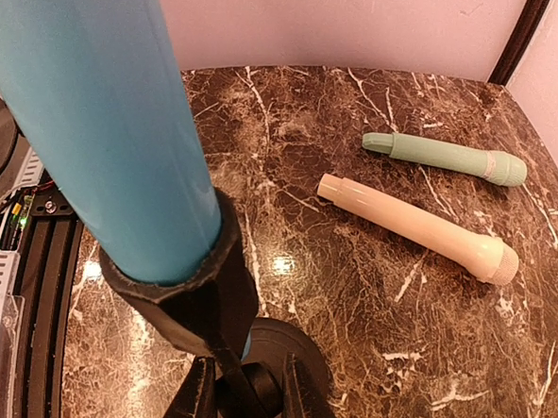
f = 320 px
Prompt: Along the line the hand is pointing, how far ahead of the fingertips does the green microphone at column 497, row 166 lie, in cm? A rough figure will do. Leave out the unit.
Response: 25

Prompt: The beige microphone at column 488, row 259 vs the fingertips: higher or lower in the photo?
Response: higher

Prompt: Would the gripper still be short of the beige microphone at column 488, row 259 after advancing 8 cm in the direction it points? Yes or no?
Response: yes

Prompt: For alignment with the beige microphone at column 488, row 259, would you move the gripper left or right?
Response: right

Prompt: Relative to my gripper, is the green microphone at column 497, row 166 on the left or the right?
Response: right

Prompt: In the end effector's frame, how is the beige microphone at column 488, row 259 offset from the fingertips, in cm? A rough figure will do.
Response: right by 23, down by 7, forward by 15

